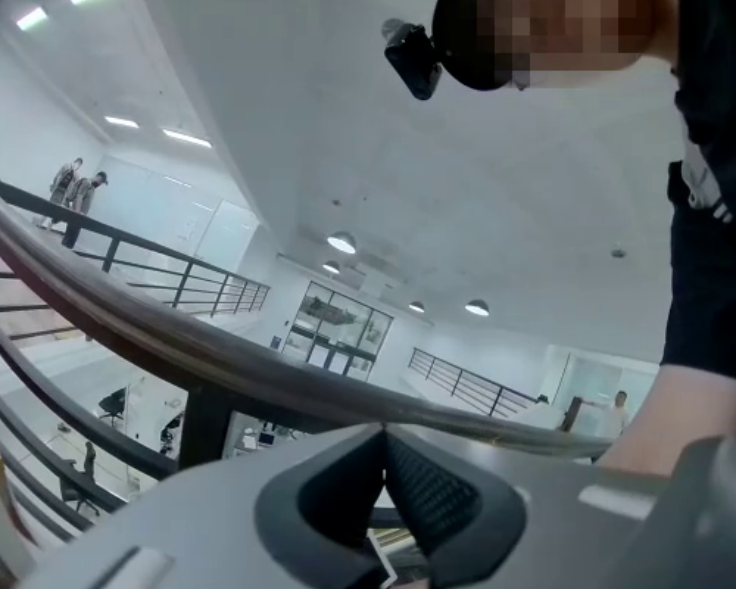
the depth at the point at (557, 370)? roughly 3.67 meters
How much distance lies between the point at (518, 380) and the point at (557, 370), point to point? roughly 0.88 meters
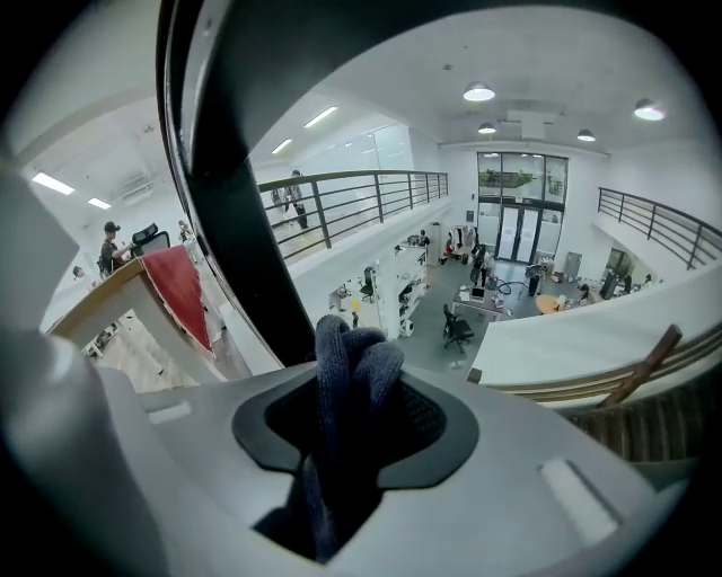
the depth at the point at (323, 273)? roughly 1.71 meters
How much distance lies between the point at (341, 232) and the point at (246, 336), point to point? roughly 1.71 meters
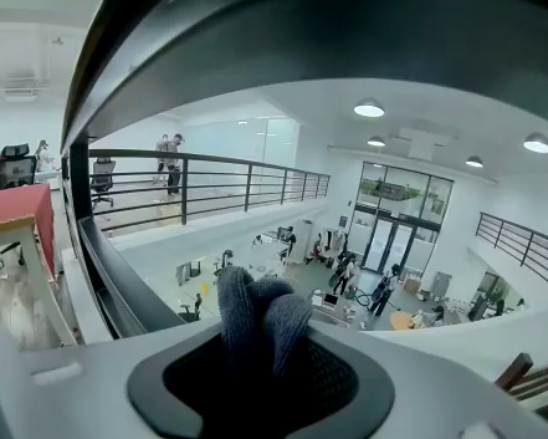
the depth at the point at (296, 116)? roughly 3.58 meters
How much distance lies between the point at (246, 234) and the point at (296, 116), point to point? roughly 2.59 meters
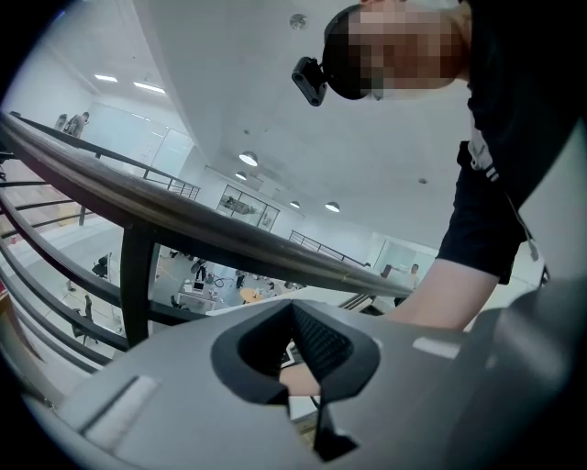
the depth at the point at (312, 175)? roughly 4.85 meters
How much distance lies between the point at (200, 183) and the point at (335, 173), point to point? roughly 5.83 meters
